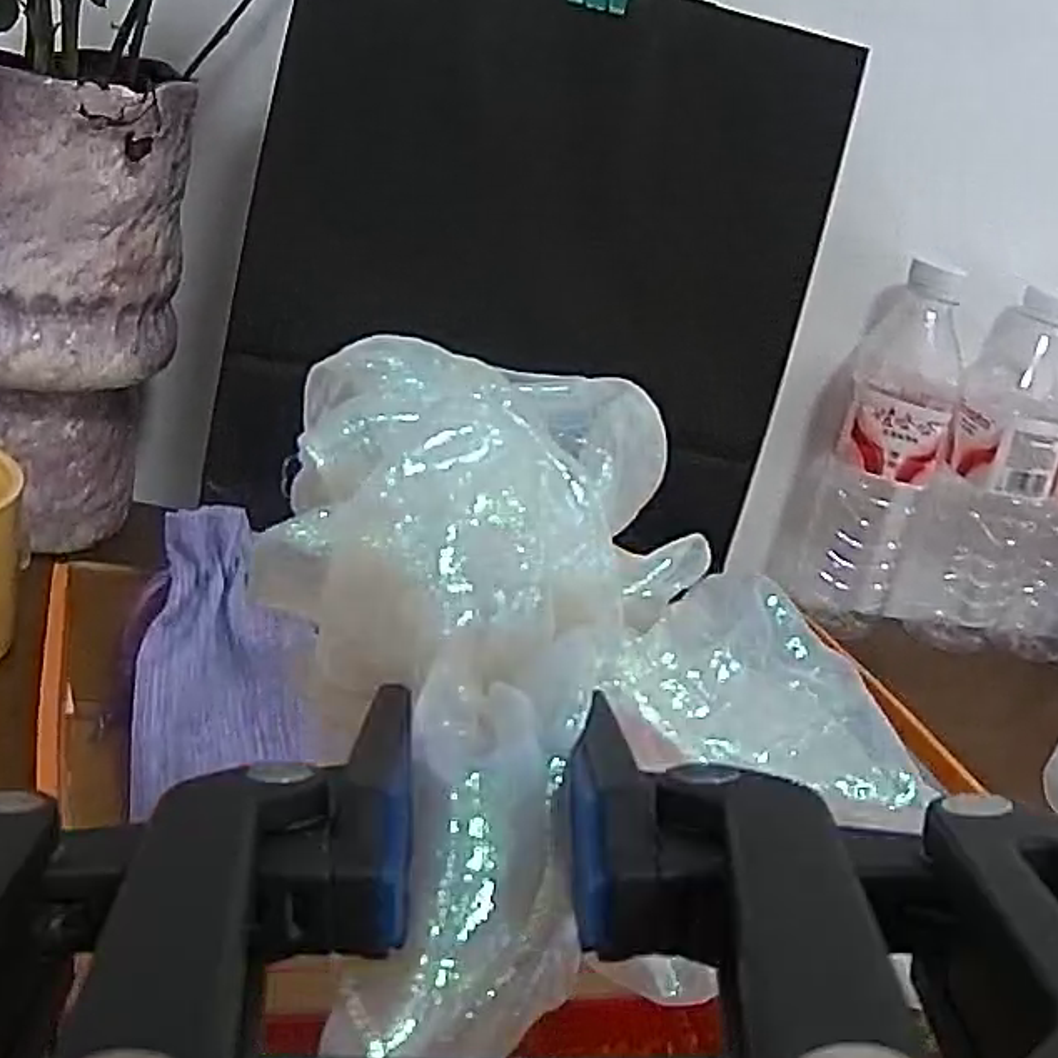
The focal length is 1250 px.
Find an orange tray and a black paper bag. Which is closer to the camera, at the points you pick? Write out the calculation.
Orange tray: at (57, 678), depth ~ 38.3 cm
Black paper bag: at (541, 227), depth ~ 54.7 cm
Depths: 38.3 < 54.7
Closer: orange tray
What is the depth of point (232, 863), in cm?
8.3
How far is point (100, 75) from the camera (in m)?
0.532
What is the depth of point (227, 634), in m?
0.440
